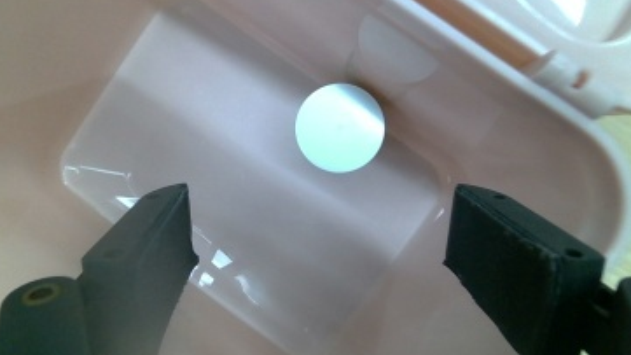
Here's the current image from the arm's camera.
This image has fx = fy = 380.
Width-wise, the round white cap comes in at 1.6 inches.
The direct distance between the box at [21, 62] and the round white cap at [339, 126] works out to 5.9 inches.
